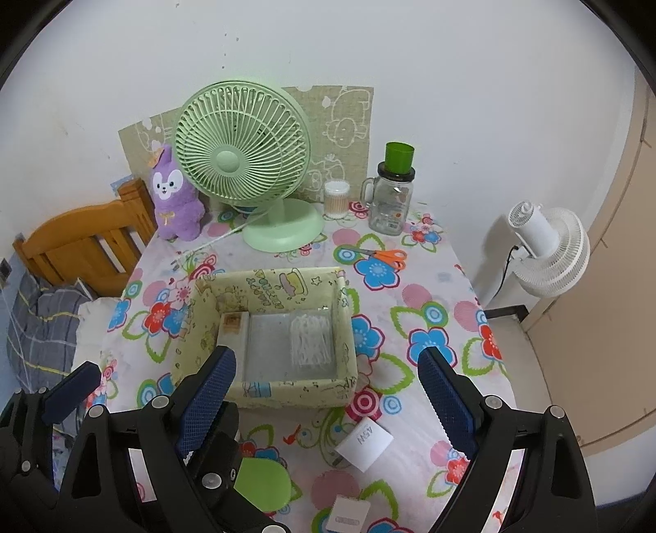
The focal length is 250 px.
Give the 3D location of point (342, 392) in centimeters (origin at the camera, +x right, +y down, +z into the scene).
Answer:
(1.7, 11.1, 23.4)

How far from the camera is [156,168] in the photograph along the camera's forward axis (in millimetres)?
429

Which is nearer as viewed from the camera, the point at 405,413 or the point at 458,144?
the point at 405,413

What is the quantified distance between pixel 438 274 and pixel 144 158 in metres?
0.717

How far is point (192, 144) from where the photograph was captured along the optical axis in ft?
0.913

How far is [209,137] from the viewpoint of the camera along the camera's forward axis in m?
0.270

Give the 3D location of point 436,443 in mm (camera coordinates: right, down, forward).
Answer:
(142, 209, 253)

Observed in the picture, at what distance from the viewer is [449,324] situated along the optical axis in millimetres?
372

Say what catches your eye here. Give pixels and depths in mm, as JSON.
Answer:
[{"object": "white paper slip", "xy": [364, 443], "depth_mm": 242}]

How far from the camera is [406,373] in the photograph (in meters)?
0.323

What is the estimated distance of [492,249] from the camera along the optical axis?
77.2 centimetres

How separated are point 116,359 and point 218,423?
411 mm

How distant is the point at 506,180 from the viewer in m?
0.557

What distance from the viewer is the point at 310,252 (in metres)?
0.481

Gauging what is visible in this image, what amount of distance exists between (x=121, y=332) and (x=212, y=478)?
17.96 inches

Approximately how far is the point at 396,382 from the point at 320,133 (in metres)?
0.494

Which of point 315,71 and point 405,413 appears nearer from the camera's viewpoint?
point 405,413

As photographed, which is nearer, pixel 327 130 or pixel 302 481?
pixel 302 481
